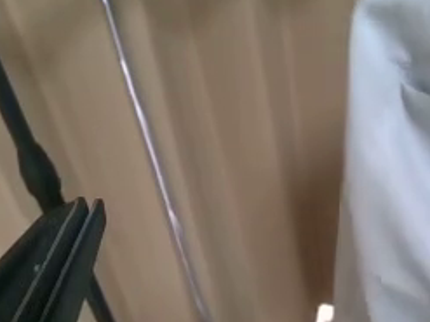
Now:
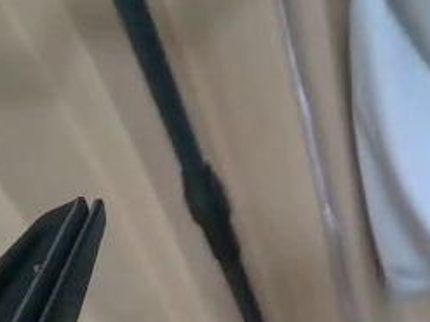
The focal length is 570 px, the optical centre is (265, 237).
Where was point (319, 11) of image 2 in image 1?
[143, 43]
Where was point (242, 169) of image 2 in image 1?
[91, 177]
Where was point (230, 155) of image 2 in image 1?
[79, 164]
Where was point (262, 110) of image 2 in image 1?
[104, 125]
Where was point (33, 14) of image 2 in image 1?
out of view
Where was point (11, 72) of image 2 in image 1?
out of view
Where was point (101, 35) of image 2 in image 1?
out of view
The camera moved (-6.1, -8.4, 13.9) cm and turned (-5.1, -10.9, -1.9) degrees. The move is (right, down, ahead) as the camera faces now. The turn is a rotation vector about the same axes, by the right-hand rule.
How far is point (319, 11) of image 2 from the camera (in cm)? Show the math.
Same point in image 1: (143, 43)
Lens distortion: small
Without the rotation = (143, 43) rotated by (5.1, 10.9, 1.9) degrees = (258, -13)
Parallax in x = 258 - 319 = -61 px
Pixels from centre = 258 - 265 = -7 px
Depth = (focal length * move right - pixels from centre * move ahead) / parallax = (570 * (-6.1) - (-7) * 13.9) / (-61) = (-3477 - (-97.3)) / (-61) = -3379.7 / (-61) = 55.4 cm
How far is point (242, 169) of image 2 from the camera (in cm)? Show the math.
Same point in image 1: (91, 177)
Lens distortion: small
Without the rotation = (91, 177) rotated by (5.1, 10.9, 1.9) degrees = (206, 124)
Parallax in y = 124 - 169 = -45 px
Pixels from centre = 124 - 237 = -113 px
Depth = (focal length * move down - pixels from centre * move ahead) / parallax = (570 * (-8.4) - (-113) * 13.9) / (-45) = (-4788 - (-1570.7)) / (-45) = -3217.3 / (-45) = 71.5 cm
